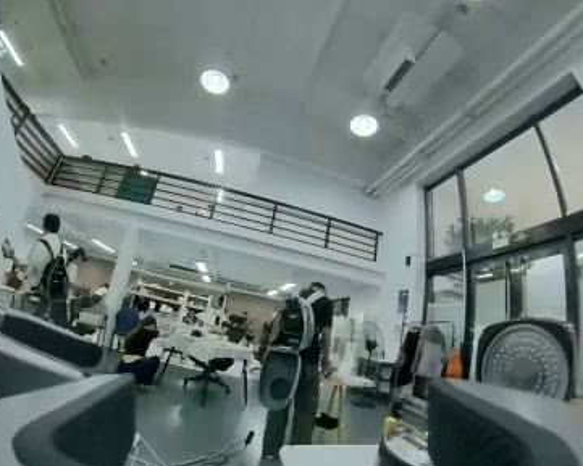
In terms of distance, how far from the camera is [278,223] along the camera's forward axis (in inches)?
208.43

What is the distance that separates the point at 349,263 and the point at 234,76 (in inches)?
179.87

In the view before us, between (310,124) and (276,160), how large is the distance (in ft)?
3.793

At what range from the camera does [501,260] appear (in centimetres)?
298.6

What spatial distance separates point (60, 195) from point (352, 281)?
6.554m

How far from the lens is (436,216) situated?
15.405 feet

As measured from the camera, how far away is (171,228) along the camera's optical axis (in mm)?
4253

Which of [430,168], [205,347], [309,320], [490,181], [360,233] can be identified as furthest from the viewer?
[360,233]

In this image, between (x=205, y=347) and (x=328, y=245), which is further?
(x=328, y=245)

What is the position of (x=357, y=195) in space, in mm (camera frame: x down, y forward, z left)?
(-953, 6118, -1672)

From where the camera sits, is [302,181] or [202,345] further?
[302,181]

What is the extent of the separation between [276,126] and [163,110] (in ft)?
8.927

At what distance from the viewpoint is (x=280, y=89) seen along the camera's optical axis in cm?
477.0

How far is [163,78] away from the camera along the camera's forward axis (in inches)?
176.75

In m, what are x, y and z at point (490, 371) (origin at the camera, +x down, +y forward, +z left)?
(0.336, 0.469, -0.517)

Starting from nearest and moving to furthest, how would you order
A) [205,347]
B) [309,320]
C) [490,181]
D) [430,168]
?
[309,320] → [205,347] → [490,181] → [430,168]

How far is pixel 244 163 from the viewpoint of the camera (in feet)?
20.227

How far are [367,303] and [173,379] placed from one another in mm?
4439

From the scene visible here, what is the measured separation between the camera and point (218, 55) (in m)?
4.162

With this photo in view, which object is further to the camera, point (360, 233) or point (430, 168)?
point (360, 233)

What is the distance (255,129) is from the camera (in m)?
5.523

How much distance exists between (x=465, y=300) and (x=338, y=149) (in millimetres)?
4305

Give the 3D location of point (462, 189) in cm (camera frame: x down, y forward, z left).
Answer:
(-87.4, 410.2, -319.1)
